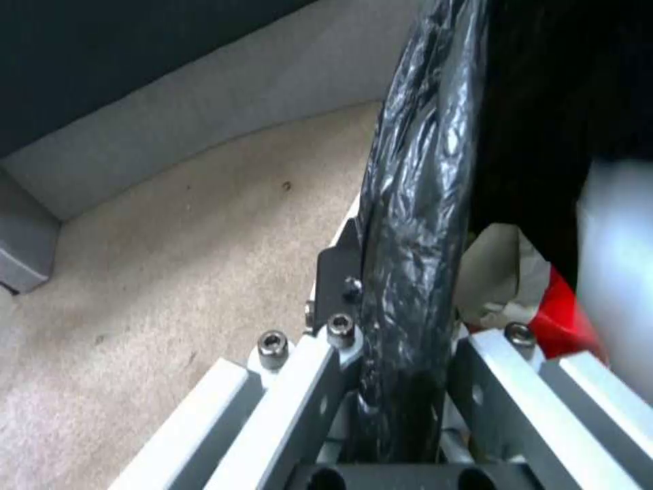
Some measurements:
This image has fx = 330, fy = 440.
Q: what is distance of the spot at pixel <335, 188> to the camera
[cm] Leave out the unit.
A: 50.3
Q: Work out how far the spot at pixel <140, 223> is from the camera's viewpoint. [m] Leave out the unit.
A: 0.584
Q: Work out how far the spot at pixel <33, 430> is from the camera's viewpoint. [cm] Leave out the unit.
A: 43.0
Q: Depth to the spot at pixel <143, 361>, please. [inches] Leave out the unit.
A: 17.1
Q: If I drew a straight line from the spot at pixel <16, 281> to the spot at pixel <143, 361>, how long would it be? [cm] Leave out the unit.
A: 32.0
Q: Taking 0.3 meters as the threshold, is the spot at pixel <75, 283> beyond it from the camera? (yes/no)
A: Yes
